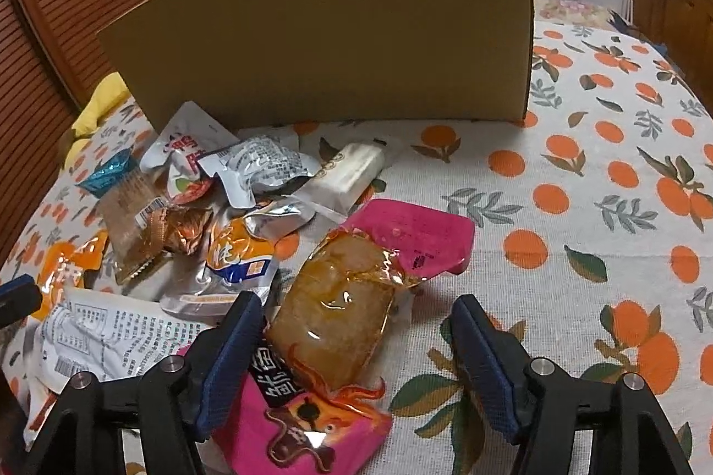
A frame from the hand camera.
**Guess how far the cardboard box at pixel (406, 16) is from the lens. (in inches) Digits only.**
5.9

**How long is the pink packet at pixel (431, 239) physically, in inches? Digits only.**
1.9

